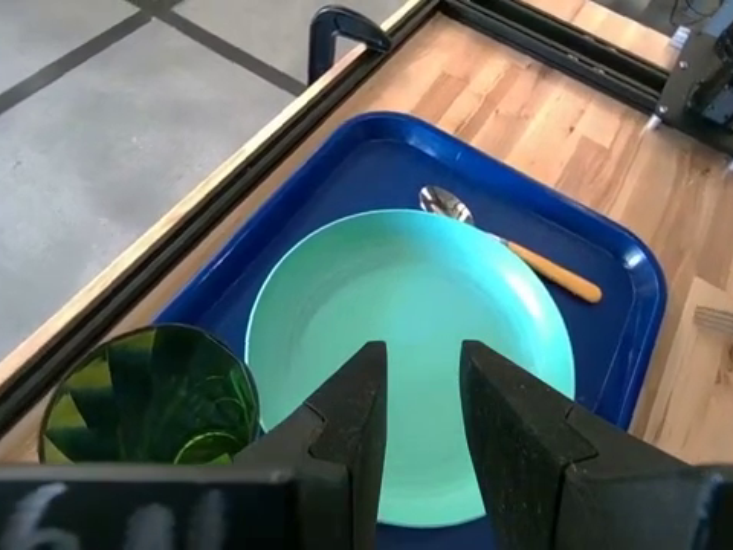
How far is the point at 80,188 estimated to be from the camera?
1.507m

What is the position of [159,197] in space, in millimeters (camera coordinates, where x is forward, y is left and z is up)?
(1516, 625, 233)

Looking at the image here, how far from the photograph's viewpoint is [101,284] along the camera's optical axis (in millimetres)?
397

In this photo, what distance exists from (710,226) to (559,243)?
0.187 meters

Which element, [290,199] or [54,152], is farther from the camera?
[54,152]

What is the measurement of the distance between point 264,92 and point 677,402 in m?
1.687

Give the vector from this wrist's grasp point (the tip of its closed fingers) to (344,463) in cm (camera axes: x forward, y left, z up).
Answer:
(-5.1, 1.7, -0.2)

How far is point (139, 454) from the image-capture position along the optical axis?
285 millimetres

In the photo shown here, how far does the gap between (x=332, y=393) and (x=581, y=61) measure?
67.7 centimetres

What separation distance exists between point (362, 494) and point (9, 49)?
2266 mm

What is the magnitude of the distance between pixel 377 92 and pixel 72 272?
45.39 inches

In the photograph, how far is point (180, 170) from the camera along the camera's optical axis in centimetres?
157.4

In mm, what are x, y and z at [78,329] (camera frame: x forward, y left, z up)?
(381, 219, -41)

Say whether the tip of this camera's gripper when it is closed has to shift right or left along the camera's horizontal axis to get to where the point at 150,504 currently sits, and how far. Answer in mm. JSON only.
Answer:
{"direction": "left", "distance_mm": 30}

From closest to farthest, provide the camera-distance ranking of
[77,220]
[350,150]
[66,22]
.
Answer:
[350,150] < [77,220] < [66,22]

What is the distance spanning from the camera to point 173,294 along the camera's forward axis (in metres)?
0.413

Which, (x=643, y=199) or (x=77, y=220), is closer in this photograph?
(x=643, y=199)

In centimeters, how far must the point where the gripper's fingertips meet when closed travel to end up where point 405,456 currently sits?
27.5

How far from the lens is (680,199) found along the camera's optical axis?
1.777 ft

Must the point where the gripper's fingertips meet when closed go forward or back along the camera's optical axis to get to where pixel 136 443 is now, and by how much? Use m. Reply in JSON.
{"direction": "forward", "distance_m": 0.172}

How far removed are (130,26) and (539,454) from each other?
225.7 cm

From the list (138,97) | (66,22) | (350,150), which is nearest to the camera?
(350,150)

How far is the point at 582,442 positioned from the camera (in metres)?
0.062

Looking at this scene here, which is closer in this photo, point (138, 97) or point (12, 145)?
point (12, 145)

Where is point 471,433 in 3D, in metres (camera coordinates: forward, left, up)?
(0.096, -0.021, -0.031)

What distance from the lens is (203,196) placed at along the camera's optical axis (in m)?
0.453

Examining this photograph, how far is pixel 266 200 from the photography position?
472 millimetres
